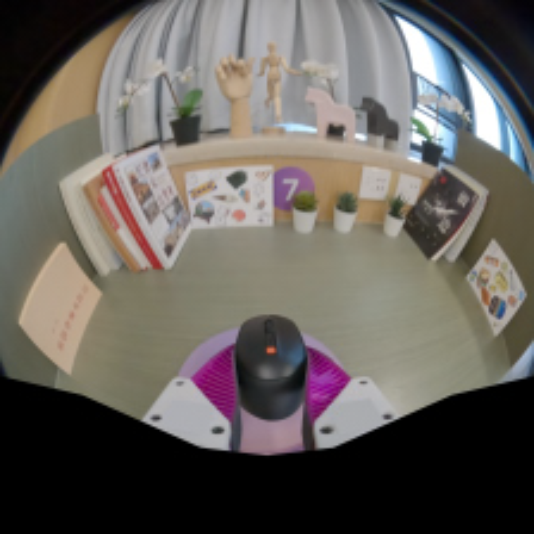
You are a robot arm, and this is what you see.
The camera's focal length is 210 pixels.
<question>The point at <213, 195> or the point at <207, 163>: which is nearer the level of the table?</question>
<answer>the point at <213, 195></answer>
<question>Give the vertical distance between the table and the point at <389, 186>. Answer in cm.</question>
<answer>12.0 cm</answer>
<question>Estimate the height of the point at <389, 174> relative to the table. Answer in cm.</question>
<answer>15.6 cm</answer>
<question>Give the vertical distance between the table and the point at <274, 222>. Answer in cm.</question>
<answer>0.0 cm</answer>
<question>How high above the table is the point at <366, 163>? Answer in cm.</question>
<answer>17.2 cm</answer>
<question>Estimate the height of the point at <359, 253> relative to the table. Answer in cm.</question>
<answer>0.0 cm</answer>
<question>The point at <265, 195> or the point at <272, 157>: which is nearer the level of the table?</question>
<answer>the point at <265, 195></answer>
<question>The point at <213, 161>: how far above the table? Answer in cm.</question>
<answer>16.8 cm</answer>
